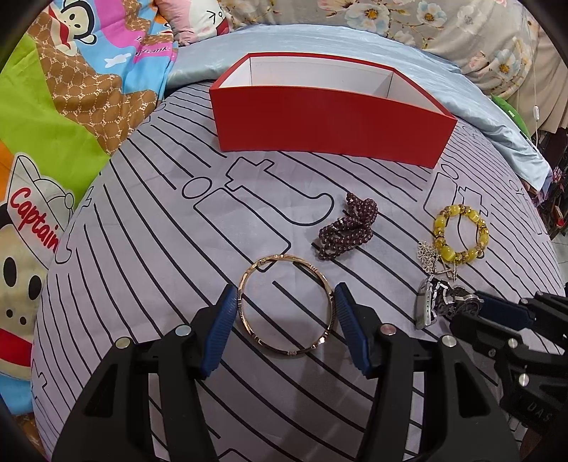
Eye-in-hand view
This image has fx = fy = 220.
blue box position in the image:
No blue box in this image.
lens-to-empty red box located at (330,121) distance (mm):
162
